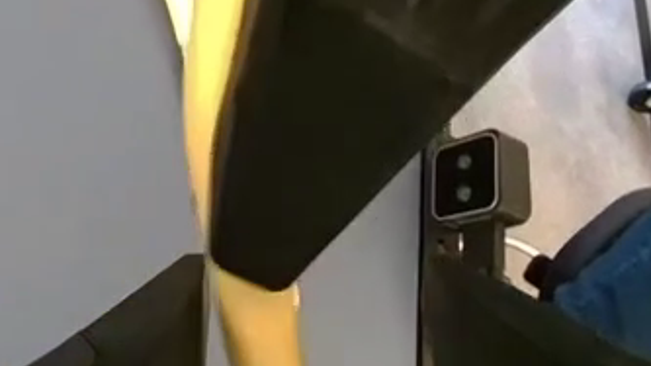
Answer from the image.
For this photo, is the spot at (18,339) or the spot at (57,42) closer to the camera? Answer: the spot at (18,339)
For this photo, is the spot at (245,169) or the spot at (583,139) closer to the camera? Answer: the spot at (245,169)
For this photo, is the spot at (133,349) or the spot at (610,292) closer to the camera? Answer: the spot at (133,349)
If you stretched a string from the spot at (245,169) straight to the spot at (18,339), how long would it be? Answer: 20 cm
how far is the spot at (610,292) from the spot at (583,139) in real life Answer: 151 cm
